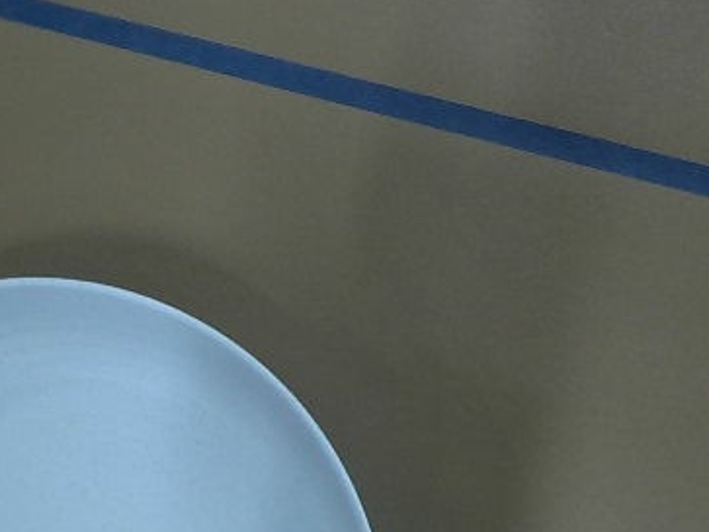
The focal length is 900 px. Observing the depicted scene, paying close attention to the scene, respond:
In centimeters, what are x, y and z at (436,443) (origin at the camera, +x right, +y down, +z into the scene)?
(2.7, 5.9, 30.1)

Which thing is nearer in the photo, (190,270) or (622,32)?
(622,32)

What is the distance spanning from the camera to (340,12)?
0.31 metres

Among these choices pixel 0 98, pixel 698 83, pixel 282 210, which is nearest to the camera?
pixel 698 83

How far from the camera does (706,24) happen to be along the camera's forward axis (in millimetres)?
283

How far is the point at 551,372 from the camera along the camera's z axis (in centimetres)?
29.3

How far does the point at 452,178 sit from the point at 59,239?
5.47 inches

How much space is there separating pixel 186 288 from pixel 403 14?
119mm

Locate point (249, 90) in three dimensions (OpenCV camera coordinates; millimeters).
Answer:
(-35, -60, 315)

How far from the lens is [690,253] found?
0.28 metres

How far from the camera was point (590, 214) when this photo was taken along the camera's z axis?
290 millimetres

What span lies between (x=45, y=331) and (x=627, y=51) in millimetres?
213

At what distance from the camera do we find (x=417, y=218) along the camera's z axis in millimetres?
302

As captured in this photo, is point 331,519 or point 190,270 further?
point 190,270

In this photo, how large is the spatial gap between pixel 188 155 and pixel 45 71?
0.194 feet

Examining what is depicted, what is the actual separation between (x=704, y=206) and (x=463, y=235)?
0.260 ft

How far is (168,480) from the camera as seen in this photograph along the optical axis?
1.026ft

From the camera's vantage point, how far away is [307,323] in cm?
31.1

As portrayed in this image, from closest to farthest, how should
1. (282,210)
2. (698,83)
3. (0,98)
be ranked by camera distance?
(698,83) < (282,210) < (0,98)

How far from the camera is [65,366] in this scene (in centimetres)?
31.8

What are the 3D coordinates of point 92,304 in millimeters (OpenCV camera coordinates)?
(-84, 12, 303)

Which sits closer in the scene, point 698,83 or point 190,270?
point 698,83

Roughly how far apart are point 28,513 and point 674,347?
22.5 cm
